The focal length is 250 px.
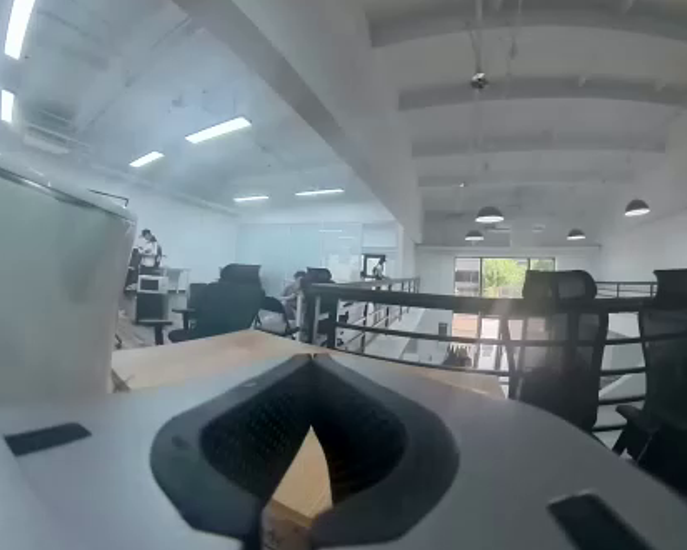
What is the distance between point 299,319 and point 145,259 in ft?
13.40

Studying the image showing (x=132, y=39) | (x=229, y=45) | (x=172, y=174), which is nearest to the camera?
(x=229, y=45)

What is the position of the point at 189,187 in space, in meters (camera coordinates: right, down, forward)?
(-4.280, -2.342, 5.930)

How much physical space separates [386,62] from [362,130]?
1.44 metres

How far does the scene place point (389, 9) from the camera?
169.2 centimetres

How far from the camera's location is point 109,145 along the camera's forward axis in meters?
3.85

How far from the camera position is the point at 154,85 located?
8.260 feet

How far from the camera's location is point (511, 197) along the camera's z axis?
5929mm

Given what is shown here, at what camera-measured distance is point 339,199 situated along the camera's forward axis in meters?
6.43

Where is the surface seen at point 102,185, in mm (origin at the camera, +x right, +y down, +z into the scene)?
(-5520, -1855, 4037)

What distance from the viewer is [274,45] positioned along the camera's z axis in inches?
34.36

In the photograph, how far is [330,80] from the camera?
1.42 meters

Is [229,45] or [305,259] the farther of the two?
[305,259]

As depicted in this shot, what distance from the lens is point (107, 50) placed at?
5.065 feet

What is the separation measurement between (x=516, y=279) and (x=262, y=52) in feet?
23.62

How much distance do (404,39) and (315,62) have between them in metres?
1.54

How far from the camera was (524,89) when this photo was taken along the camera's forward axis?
2.57 meters

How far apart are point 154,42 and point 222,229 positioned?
5522 millimetres

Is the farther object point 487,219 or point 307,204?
point 307,204

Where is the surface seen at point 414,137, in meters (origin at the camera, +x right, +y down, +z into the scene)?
(1.431, -2.609, 4.370)

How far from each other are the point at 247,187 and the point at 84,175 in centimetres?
429.8

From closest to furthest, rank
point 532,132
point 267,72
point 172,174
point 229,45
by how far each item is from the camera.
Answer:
point 229,45
point 267,72
point 532,132
point 172,174

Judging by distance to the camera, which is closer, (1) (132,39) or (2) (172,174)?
(1) (132,39)
